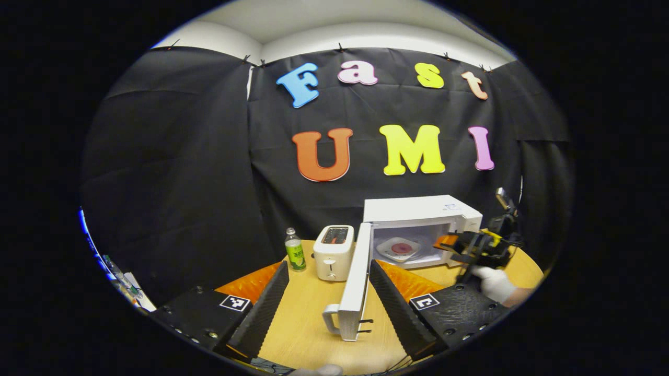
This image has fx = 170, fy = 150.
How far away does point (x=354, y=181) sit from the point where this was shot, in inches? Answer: 30.6
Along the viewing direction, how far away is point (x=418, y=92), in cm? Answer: 65.8
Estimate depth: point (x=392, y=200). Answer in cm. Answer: 62.4
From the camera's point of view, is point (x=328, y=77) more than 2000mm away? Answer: no
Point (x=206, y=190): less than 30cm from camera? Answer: no
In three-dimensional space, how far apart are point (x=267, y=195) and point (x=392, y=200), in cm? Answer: 60.4
